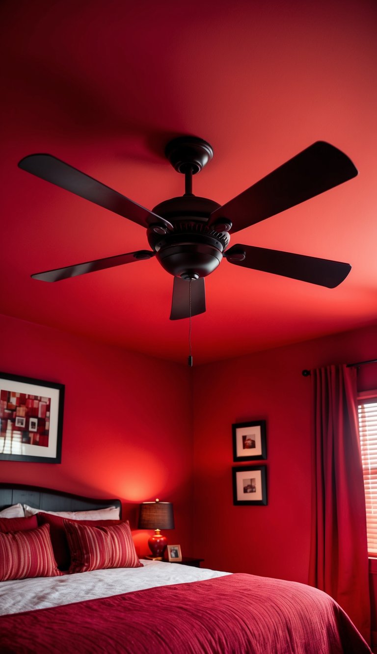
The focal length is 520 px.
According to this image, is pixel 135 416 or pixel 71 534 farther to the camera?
pixel 135 416

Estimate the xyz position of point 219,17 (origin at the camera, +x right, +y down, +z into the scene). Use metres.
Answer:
(0.10, -0.97, 1.62)

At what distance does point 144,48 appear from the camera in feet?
5.68

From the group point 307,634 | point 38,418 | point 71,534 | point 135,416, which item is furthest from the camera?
point 135,416

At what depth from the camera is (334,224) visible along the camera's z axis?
9.35ft

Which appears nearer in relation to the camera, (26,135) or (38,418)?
(26,135)

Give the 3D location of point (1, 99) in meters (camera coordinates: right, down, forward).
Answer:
(-0.70, -0.85, 1.93)

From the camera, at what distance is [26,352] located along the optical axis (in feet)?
14.5

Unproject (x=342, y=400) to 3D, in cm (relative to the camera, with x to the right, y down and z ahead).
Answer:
(133, 63, 448)

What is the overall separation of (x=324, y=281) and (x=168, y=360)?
3.52 m

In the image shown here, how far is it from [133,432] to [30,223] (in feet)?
9.37

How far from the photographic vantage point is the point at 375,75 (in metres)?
1.85

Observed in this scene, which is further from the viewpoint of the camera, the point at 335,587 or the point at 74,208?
the point at 335,587

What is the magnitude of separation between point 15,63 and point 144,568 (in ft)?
10.9

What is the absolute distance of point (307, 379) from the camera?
4.88m

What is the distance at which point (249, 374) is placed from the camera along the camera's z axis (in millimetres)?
5402

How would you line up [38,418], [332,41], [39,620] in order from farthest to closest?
[38,418] → [39,620] → [332,41]

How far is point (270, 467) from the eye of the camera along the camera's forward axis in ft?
16.4

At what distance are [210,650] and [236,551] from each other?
3.09m

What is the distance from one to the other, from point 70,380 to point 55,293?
3.88ft

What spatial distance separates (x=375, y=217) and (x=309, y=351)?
231cm

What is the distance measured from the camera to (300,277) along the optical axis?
2359 millimetres

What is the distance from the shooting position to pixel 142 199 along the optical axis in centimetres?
261
